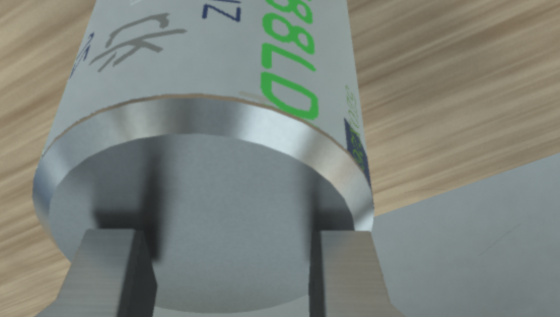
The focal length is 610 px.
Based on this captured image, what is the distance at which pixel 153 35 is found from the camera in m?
0.109

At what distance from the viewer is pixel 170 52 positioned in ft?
0.342

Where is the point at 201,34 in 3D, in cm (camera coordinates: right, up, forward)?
(-1.4, 2.2, 10.7)

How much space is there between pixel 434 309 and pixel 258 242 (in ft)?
0.976

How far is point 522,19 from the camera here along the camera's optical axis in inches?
8.91

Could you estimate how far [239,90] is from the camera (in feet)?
0.324

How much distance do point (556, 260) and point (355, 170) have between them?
282 millimetres

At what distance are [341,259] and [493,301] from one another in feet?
1.003

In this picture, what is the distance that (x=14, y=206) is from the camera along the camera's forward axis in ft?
1.009

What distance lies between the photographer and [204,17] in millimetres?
111

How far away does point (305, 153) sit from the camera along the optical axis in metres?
0.101

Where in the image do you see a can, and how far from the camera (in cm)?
(214, 108), 9.7 cm

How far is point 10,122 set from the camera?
0.866 ft

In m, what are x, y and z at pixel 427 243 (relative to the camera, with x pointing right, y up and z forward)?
(0.080, -0.046, 0.334)
